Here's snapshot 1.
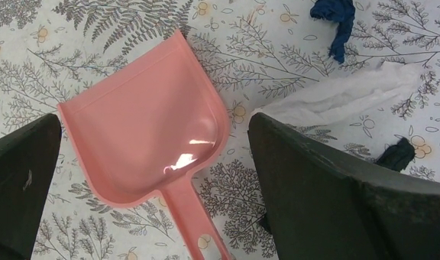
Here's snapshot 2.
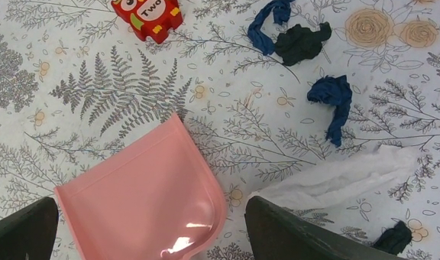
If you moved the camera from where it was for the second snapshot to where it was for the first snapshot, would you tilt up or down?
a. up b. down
b.

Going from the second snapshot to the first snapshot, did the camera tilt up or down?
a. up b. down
b.

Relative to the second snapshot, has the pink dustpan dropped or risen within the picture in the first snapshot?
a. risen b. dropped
a.

